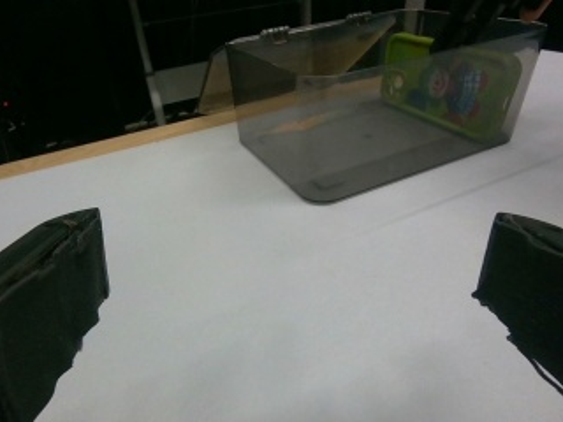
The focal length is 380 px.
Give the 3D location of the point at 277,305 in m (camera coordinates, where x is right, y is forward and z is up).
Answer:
(-0.003, 0.220, -0.054)

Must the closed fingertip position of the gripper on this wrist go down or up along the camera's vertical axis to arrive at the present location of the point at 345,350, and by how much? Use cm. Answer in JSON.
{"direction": "down", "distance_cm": 6.3}

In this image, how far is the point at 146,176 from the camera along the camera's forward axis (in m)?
0.355

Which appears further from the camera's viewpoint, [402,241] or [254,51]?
[254,51]

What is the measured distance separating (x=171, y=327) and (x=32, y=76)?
1.864 metres

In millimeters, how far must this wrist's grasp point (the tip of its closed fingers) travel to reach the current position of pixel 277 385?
100

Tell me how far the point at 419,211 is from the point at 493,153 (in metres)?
0.123

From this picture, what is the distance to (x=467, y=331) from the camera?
0.201 m

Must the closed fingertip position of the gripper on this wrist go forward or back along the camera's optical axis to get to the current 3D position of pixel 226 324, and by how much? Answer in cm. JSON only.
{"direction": "forward", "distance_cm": 9.6}

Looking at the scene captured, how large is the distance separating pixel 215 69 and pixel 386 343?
335 millimetres

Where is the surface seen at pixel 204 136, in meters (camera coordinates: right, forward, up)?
(-0.086, 0.424, 0.084)

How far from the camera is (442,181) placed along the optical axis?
32.0 cm

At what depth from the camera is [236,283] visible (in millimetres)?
235

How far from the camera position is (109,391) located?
179 millimetres

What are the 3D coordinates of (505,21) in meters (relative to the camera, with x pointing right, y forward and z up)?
(0.196, 0.347, 0.166)

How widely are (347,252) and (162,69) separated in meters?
1.591

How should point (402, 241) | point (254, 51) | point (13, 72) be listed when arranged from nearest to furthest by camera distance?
point (402, 241)
point (254, 51)
point (13, 72)

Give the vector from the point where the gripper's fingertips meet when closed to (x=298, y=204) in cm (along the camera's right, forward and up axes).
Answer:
(1.0, 18.9, 1.2)

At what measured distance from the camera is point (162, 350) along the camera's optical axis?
0.197m

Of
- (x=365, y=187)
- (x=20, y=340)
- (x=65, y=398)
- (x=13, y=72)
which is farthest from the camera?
(x=13, y=72)

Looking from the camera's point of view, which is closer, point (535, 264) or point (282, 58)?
point (535, 264)

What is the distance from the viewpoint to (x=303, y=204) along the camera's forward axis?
0.303 meters

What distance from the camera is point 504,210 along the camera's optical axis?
28.5cm

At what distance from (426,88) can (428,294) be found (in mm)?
153

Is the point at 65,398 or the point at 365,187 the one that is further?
the point at 365,187

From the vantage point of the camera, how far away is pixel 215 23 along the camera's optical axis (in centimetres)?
163.1

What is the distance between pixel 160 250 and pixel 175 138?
0.197m
